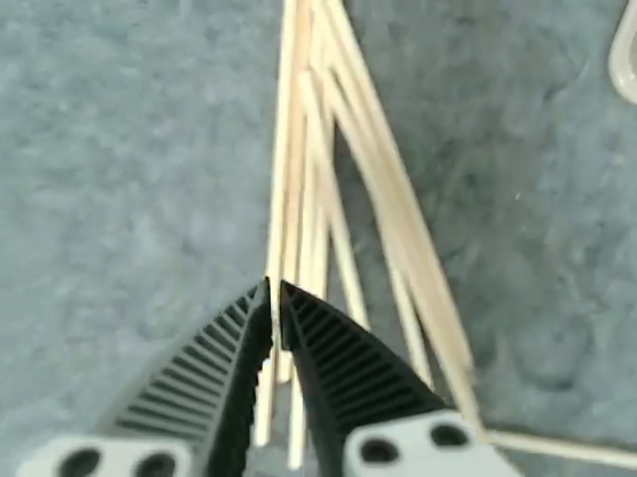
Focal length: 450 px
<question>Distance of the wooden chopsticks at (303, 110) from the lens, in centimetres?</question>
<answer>17.0cm</answer>
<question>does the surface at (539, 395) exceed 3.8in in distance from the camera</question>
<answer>yes</answer>
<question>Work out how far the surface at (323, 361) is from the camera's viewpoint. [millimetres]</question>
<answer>98mm</answer>
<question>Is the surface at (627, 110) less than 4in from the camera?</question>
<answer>no</answer>
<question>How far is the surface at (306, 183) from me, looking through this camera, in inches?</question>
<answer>6.8in</answer>
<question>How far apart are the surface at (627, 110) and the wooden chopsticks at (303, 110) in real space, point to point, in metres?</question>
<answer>0.120m</answer>
